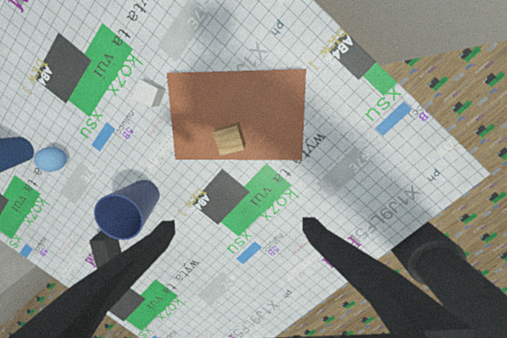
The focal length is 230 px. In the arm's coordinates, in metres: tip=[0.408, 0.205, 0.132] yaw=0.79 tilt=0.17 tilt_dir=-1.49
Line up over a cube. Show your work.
Cube: at (229, 138)
Where the gripper would land: (251, 156)
Offset right in the image ~ -0.027 m
Offset up in the image ~ 0.035 m
Image right, in the arm's axes = (cos(yaw), sin(yaw)) = (cos(0.79), sin(0.79)) = (0.704, 0.710)
Image up, in the arm's axes = (-sin(yaw), cos(yaw)) = (-0.710, 0.704)
Move = offset right * image right + offset up * image up = -0.027 * (0.704, 0.710) + 0.035 * (-0.710, 0.704) = (-0.044, 0.005) m
New position = tip + move = (0.408, 0.205) + (-0.044, 0.005) = (0.364, 0.210) m
Distance to move = sqrt((-0.044)**2 + 0.005**2) = 0.044 m
Lined up to begin with (within 0.02 m)? 0.044 >= 0.02, so no
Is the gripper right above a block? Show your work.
Block: at (103, 248)
Where the gripper would land: (251, 156)
Offset right in the image ~ -0.263 m
Offset up in the image ~ -0.171 m
Image right, in the arm's axes = (cos(yaw), sin(yaw)) = (cos(0.79), sin(0.79)) = (0.704, 0.710)
Image up, in the arm's axes = (-sin(yaw), cos(yaw)) = (-0.710, 0.704)
Move = offset right * image right + offset up * image up = -0.263 * (0.704, 0.710) + (-0.171) * (-0.710, 0.704) = (-0.064, -0.307) m
New position = tip + move = (0.408, 0.205) + (-0.064, -0.307) = (0.344, -0.102) m
Distance to move = sqrt((-0.064)**2 + (-0.307)**2) = 0.314 m
Lined up (within 0.02 m)? 0.314 >= 0.02, so no
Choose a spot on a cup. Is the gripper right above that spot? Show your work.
Cup: at (123, 212)
Where the gripper would land: (251, 156)
Offset right in the image ~ -0.214 m
Offset up in the image ~ -0.098 m
Image right, in the arm's axes = (cos(yaw), sin(yaw)) = (cos(0.79), sin(0.79)) = (0.704, 0.710)
Image up, in the arm's axes = (-sin(yaw), cos(yaw)) = (-0.710, 0.704)
Move = offset right * image right + offset up * image up = -0.214 * (0.704, 0.710) + (-0.098) * (-0.710, 0.704) = (-0.081, -0.221) m
New position = tip + move = (0.408, 0.205) + (-0.081, -0.221) = (0.327, -0.016) m
Distance to move = sqrt((-0.081)**2 + (-0.221)**2) = 0.235 m
Lined up (within 0.02 m)? 0.235 >= 0.02, so no
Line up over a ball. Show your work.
Ball: at (50, 159)
Where the gripper would land: (251, 156)
Offset right in the image ~ -0.325 m
Offset up in the image ~ -0.006 m
Image right, in the arm's axes = (cos(yaw), sin(yaw)) = (cos(0.79), sin(0.79)) = (0.704, 0.710)
Image up, in the arm's axes = (-sin(yaw), cos(yaw)) = (-0.710, 0.704)
Move = offset right * image right + offset up * image up = -0.325 * (0.704, 0.710) + (-0.006) * (-0.710, 0.704) = (-0.225, -0.235) m
New position = tip + move = (0.408, 0.205) + (-0.225, -0.235) = (0.183, -0.030) m
Distance to move = sqrt((-0.225)**2 + (-0.235)**2) = 0.325 m
Lined up to begin with (within 0.02 m)? 0.325 >= 0.02, so no
